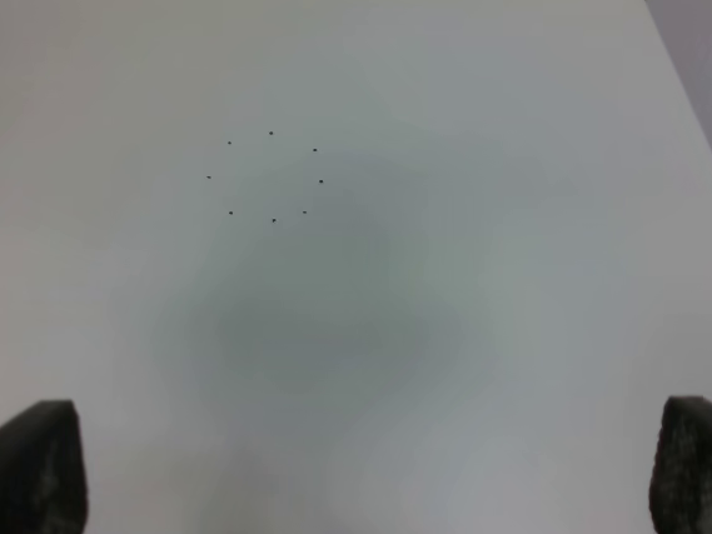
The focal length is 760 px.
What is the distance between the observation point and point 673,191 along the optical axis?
1.757 feet

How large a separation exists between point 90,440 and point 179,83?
0.982ft

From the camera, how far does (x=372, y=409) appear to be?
418 millimetres

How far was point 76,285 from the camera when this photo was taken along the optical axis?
0.461m

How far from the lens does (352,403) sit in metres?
0.420

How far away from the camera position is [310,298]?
1.521ft

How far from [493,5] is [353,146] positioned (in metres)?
0.226

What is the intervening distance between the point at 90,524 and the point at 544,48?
49.6 centimetres

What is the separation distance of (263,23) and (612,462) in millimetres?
443

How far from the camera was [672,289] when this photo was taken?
48.1cm

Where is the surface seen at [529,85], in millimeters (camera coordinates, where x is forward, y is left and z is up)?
(605, -137, 143)

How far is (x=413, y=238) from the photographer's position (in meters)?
0.498

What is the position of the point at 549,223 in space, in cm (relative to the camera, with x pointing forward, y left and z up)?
(51.2, -13.0, 2.9)

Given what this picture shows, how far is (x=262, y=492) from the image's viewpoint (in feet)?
1.266

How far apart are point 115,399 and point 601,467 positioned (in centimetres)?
26.0

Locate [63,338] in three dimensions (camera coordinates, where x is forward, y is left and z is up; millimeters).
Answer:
(437, 167, -41)

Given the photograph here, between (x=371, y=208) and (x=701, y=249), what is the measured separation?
0.709 feet

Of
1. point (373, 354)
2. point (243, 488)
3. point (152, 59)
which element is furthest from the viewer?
point (152, 59)

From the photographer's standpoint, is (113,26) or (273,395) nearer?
(273,395)

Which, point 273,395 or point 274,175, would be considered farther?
point 274,175

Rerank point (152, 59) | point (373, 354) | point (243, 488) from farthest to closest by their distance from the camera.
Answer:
1. point (152, 59)
2. point (373, 354)
3. point (243, 488)

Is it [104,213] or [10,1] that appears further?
[10,1]

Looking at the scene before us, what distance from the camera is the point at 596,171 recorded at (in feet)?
1.788
